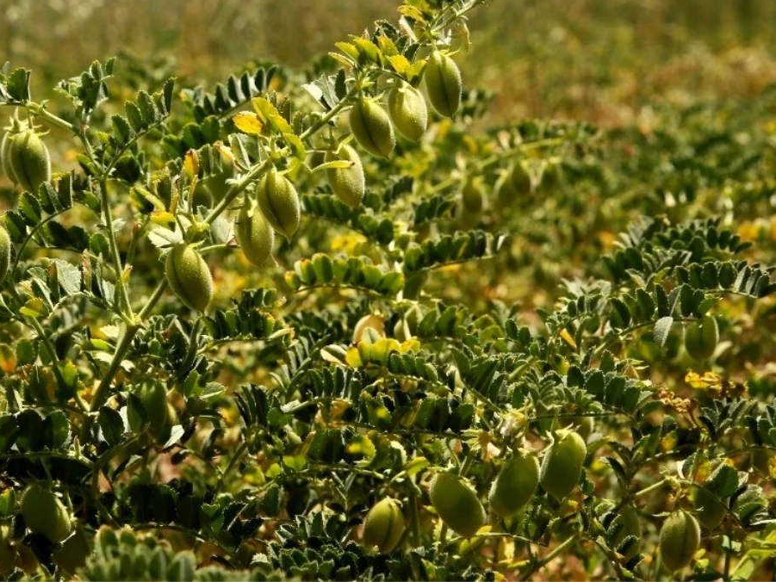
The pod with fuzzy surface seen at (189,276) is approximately 0.5 inches in width.
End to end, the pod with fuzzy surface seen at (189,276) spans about 0.9 inches.
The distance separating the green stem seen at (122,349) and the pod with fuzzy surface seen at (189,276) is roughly 1.5 inches.
